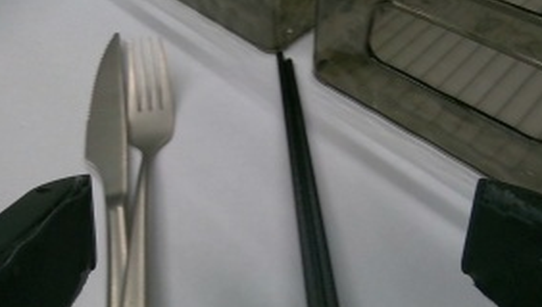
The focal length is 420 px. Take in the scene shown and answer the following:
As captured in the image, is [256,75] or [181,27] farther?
[181,27]

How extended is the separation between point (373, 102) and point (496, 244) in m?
0.13

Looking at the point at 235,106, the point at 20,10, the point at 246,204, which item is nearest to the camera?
the point at 246,204

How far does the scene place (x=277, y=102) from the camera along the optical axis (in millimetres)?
221

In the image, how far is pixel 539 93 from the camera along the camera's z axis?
0.22 meters

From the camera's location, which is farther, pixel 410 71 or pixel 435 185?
pixel 410 71

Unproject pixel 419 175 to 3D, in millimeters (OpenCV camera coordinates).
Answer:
(66, 10, 192)

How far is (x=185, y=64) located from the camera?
243 mm

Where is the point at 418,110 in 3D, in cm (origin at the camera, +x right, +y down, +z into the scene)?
(6.5, -1.9, 19.3)

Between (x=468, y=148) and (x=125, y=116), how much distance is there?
6.45 inches

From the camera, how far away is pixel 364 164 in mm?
196

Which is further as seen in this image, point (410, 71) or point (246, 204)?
point (410, 71)

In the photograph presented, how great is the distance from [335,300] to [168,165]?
98mm

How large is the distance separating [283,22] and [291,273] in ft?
0.45

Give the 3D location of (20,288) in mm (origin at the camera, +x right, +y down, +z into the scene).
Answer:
(-39, 21, 60)

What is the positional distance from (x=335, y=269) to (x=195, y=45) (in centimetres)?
15.9

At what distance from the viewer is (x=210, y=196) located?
0.19 metres

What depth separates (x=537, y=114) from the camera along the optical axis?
0.696 ft

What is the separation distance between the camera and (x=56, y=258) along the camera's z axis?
71 millimetres

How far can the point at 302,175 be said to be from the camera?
190mm

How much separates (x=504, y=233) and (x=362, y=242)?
3.55 inches

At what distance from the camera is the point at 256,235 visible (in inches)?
6.91

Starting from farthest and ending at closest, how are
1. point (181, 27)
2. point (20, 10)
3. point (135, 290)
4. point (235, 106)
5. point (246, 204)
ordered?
point (20, 10) → point (181, 27) → point (235, 106) → point (246, 204) → point (135, 290)
